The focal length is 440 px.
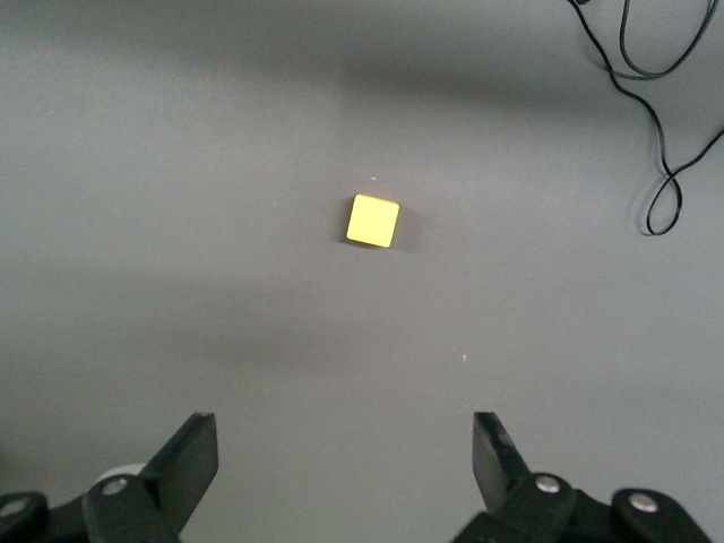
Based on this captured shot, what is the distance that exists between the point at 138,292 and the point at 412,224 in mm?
361

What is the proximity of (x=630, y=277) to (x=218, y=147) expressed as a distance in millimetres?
537

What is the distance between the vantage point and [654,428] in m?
0.592

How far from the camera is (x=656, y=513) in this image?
9.1 cm

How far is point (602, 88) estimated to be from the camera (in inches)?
19.99

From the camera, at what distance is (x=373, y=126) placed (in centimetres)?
51.8

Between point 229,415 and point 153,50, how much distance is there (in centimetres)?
46.6

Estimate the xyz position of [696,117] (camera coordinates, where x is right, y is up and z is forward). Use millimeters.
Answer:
(391, 185, 512)

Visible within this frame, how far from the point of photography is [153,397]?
59.0 cm

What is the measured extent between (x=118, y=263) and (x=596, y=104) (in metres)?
0.617

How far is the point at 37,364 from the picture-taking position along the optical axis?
22.94 inches

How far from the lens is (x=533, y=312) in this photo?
562mm

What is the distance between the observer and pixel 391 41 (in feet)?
1.641

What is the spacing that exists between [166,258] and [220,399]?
20.1 centimetres

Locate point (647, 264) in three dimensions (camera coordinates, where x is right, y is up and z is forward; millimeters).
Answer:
(356, 11, 547)

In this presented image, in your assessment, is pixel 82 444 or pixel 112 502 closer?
pixel 112 502

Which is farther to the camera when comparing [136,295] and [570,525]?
[136,295]

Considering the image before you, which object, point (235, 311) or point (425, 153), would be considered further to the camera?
point (235, 311)

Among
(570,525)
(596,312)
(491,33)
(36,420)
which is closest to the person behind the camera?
(570,525)

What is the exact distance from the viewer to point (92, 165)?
0.531 metres

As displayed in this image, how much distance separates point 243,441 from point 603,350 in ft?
1.637

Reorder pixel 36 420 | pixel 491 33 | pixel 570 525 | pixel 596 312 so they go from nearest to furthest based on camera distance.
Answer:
pixel 570 525 → pixel 491 33 → pixel 596 312 → pixel 36 420

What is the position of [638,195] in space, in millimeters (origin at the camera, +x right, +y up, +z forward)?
(335, 96, 531)
